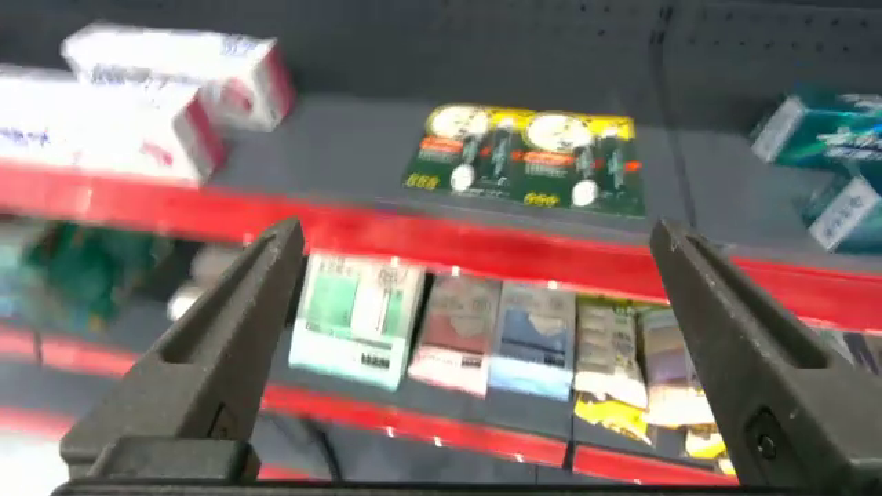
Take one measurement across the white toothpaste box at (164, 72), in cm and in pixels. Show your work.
True size ≈ 19.5 cm
Edge pixels: (68, 62), (292, 87)
Apparent size = √((292 - 68)² + (87 - 62)²) = 225 px
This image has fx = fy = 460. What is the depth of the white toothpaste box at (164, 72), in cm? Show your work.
Depth = focal length × true size / apparent size = 460 × 19.5 / 225 = 39.9 cm
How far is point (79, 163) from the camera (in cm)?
38.1
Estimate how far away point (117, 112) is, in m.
0.329
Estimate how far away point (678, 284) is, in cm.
11.0
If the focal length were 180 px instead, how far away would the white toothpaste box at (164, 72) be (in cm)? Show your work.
Depth = focal length × true size / apparent size = 180 × 19.5 / 225 = 15.6 cm
